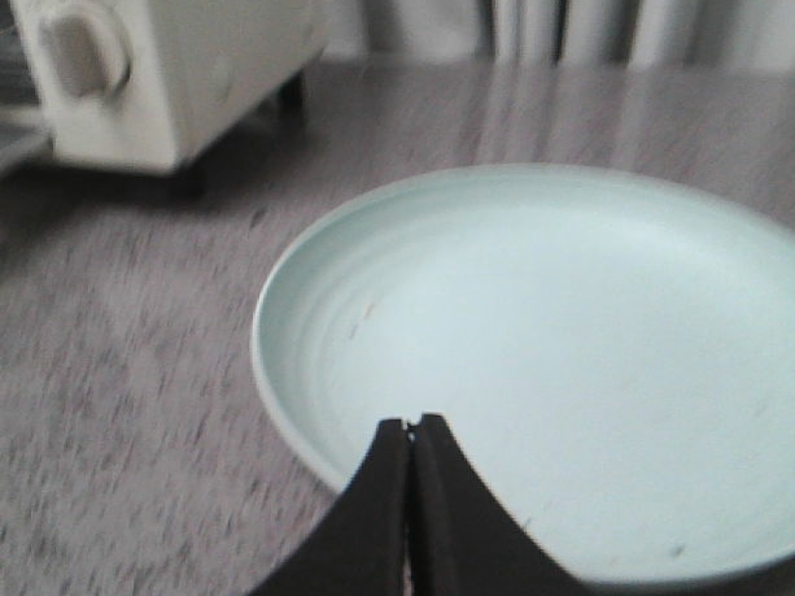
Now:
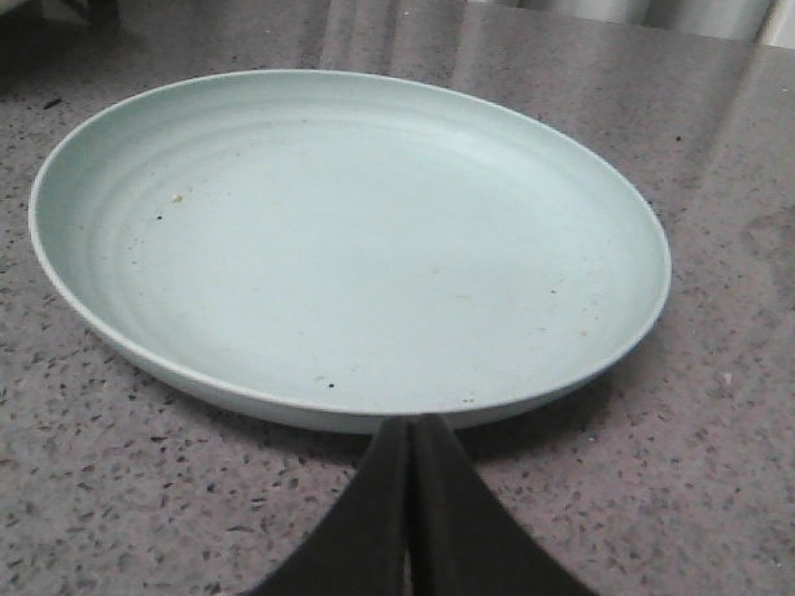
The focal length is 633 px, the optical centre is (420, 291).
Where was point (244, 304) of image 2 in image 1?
hidden
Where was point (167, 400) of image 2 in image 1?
hidden
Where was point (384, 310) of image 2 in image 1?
[574, 433]
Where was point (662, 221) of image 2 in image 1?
out of view
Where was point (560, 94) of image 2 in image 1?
[744, 165]
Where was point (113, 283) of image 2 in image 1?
[318, 403]
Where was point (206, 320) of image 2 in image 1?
hidden
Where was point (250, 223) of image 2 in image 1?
[435, 334]
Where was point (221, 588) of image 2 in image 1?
out of view
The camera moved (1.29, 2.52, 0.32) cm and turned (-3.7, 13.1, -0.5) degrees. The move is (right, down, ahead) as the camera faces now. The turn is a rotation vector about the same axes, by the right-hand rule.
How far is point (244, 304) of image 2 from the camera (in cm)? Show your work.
Same point in image 1: hidden, so can't triangulate
Depth by eye ≈ 19.8 cm
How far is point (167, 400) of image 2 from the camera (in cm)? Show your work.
Same point in image 1: hidden, so can't triangulate
Depth by eye ≈ 16.8 cm
